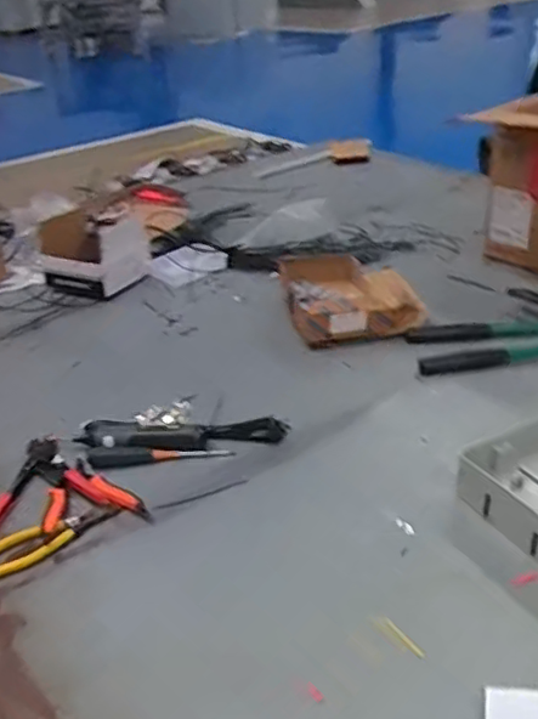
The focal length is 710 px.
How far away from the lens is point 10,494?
828 mm

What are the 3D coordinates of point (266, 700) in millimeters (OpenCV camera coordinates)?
(-2, 296, 608)

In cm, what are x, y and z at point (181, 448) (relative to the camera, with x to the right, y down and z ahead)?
(-11.0, 11.2, 89.1)

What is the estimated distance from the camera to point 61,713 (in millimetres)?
601

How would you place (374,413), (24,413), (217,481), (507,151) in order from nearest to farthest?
1. (217,481)
2. (374,413)
3. (24,413)
4. (507,151)

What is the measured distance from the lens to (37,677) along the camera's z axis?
0.629m

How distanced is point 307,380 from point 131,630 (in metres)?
0.498

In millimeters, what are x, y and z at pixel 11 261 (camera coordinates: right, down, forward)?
(-530, -201, 1463)

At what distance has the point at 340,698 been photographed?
60.9 cm

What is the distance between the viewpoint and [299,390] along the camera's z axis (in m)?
1.043

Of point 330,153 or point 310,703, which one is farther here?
point 330,153

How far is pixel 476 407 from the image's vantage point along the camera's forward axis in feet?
3.166

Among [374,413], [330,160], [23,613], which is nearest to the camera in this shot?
[23,613]

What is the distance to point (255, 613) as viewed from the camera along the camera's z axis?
678 mm

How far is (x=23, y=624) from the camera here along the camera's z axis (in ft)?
2.228

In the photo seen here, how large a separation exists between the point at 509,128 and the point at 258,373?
61.7 cm

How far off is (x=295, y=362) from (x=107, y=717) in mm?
619

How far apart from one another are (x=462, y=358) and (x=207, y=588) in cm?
54.8

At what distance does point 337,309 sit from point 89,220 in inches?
24.05

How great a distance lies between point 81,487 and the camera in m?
0.832

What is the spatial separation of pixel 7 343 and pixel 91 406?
0.182m

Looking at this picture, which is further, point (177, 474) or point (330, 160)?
point (330, 160)

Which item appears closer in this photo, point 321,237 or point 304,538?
point 304,538
